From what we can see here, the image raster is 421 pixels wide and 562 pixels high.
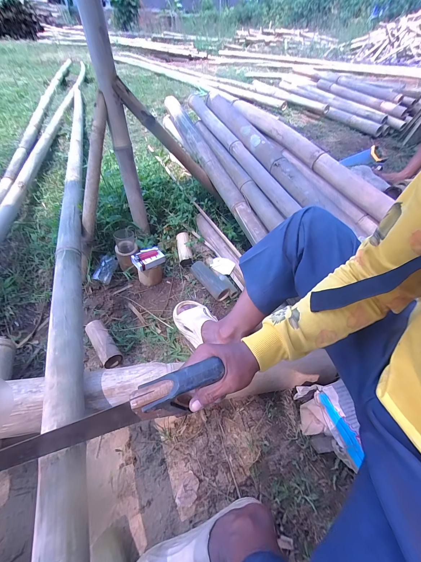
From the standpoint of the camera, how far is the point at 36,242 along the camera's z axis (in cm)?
84.3

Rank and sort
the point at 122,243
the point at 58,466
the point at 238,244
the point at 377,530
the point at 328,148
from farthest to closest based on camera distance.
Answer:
the point at 328,148
the point at 238,244
the point at 122,243
the point at 58,466
the point at 377,530

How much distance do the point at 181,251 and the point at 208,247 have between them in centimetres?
12.8

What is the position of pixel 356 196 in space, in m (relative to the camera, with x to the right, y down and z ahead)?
(0.407, -0.237, 0.647)

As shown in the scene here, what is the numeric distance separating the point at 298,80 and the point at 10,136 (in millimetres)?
2152

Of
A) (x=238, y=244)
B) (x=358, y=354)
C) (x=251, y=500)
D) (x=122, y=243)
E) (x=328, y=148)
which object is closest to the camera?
(x=358, y=354)

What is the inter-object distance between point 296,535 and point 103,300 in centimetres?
76.7

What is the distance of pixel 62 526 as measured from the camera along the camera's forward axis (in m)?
0.267

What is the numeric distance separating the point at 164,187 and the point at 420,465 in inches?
41.83

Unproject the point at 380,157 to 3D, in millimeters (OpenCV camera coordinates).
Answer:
(1149, -833, 1565)

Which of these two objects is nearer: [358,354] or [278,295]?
[358,354]

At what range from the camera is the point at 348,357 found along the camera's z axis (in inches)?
16.80

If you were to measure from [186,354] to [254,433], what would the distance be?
262 millimetres

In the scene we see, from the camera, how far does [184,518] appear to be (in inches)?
17.50

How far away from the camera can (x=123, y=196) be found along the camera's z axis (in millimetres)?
887

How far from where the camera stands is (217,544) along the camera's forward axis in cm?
36.1

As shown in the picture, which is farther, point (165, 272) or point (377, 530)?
point (165, 272)

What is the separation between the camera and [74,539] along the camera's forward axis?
26.4 centimetres

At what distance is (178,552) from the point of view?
0.369 meters

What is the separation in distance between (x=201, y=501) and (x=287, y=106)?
229.1cm

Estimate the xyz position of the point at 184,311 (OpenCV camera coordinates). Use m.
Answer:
(-0.080, 0.093, 0.711)

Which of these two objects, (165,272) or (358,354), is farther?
(165,272)

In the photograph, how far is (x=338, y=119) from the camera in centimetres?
171.9
